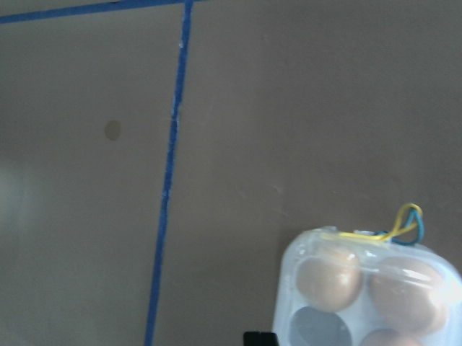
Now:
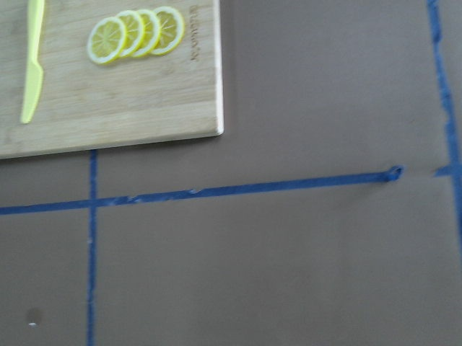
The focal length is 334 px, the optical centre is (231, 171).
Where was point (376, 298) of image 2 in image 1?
out of view
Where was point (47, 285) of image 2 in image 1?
[129, 96]
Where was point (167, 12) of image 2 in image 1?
out of view
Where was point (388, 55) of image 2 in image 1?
out of view
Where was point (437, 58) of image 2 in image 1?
out of view
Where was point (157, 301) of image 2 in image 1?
[255, 123]
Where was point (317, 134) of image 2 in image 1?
out of view
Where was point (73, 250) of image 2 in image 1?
[161, 56]
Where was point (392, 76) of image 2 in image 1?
out of view
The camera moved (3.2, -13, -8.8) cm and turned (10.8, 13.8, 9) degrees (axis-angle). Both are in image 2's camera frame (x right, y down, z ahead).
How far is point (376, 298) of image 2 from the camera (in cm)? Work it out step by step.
In image 1: out of view, so can't triangulate
Depth by eye: about 32.7 cm
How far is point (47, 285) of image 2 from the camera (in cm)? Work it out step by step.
In image 1: (129, 96)
Lens distortion: small
Corrected for the turn = (129, 96) rotated by (-10.8, -13.8, -9) degrees = (29, 180)
Shift in y = 180 - 285 = -105 px
Pixels from centre = 180 - 171 = 9 px
Depth = (focal length * move down - pixels from centre * move ahead) / shift = (334 * (-13) - 9 * (-8.8)) / (-105) = (-4342 - (-79.2)) / (-105) = -4262.8 / (-105) = 40.6 cm
